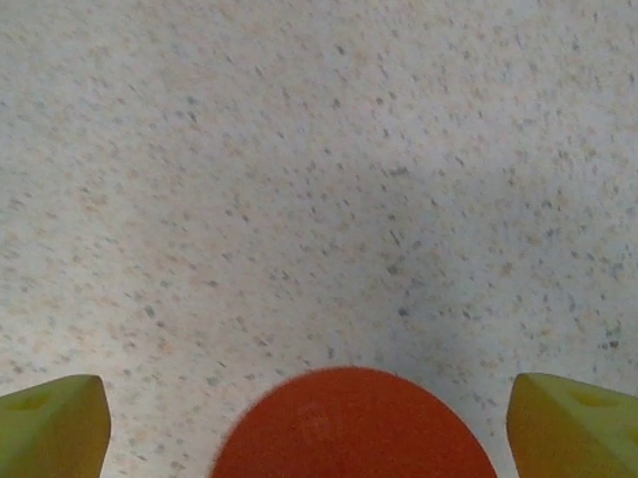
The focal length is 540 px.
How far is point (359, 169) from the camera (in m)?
0.236
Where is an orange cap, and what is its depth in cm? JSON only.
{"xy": [347, 445], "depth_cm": 8.6}
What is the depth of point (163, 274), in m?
0.227
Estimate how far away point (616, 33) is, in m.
0.248
